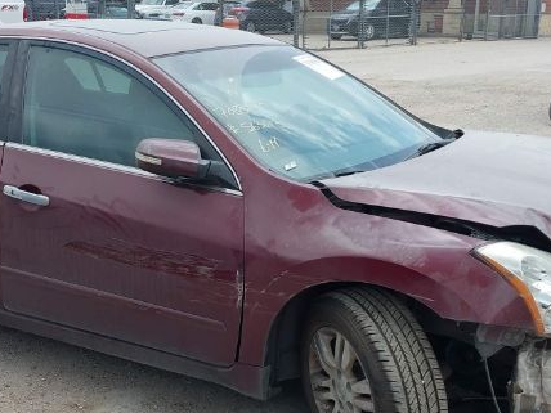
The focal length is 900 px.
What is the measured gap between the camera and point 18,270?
3991 mm

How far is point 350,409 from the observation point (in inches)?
128

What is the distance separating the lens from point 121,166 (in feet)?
12.2

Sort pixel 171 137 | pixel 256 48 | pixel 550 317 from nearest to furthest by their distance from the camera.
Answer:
pixel 550 317 → pixel 171 137 → pixel 256 48

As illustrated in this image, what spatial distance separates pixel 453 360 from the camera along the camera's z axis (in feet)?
11.1

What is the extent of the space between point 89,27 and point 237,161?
4.05 feet

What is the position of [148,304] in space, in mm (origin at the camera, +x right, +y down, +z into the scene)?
(-515, 397, 3627)

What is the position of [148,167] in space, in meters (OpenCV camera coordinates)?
(-0.49, -0.15, 3.49)

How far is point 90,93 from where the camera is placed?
3.96m

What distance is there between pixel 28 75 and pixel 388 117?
66.8 inches

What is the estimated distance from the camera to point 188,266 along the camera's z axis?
11.5ft

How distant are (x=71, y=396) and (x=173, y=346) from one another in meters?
0.69

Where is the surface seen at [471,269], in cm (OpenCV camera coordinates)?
(64, 21, 299)

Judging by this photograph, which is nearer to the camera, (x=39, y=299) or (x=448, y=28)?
(x=39, y=299)

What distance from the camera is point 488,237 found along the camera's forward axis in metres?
3.11

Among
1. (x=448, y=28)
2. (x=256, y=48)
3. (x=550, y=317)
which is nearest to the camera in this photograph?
(x=550, y=317)

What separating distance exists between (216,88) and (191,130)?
314mm

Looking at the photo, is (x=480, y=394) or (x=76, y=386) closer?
(x=480, y=394)

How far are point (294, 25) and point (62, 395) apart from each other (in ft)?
84.2

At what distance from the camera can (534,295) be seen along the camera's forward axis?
2.94 m

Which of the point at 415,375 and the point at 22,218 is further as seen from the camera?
the point at 22,218

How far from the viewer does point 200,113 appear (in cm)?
362

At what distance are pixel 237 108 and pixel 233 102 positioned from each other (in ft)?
0.16
